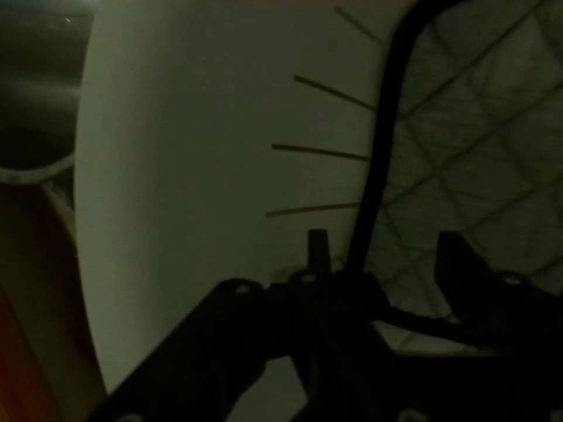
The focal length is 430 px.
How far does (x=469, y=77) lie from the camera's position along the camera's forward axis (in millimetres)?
177

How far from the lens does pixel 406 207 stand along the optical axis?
0.651 feet

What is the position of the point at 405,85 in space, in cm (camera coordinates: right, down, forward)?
(5.5, -5.5, 18.8)

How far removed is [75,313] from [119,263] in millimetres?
268

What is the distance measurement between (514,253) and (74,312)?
1.074ft

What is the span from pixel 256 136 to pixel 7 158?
0.145 meters

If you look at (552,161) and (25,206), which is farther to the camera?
(25,206)

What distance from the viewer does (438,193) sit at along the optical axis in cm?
19.2

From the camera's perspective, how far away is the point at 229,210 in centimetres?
15.2

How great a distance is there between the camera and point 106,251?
12.8 centimetres

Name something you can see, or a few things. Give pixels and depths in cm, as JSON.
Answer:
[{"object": "white colander", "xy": [188, 135], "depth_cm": 13.7}]

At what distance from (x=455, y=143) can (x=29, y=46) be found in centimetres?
25.4

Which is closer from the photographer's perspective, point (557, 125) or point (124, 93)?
point (124, 93)

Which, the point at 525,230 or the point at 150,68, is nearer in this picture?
the point at 150,68

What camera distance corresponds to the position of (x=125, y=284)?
129 mm

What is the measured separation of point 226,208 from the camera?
151 mm

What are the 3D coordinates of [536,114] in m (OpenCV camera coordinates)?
(0.103, -0.039, 0.169)

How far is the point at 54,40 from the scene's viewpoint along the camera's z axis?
0.273 meters
